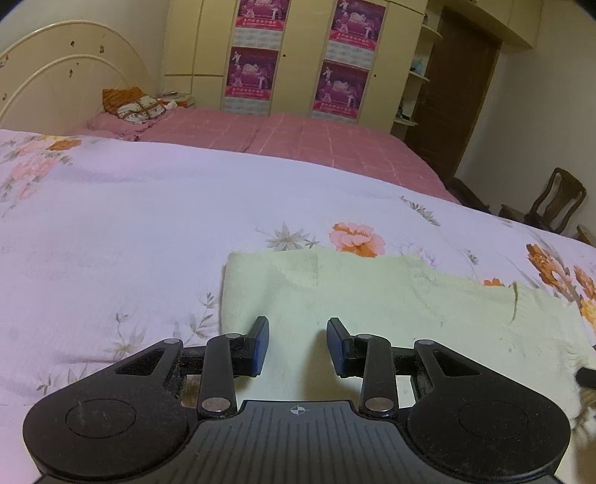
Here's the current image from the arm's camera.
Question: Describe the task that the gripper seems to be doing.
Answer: It seems to be handling or folding a pale green garment laid on a floral sheet.

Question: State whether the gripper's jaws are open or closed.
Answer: Open

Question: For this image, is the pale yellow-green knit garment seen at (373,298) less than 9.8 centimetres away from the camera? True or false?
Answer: False

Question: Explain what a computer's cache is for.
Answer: A cache keeps recently or often used data close at hand so that it can be fetched faster.

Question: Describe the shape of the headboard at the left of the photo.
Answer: The headboard has a rounded, arched top.

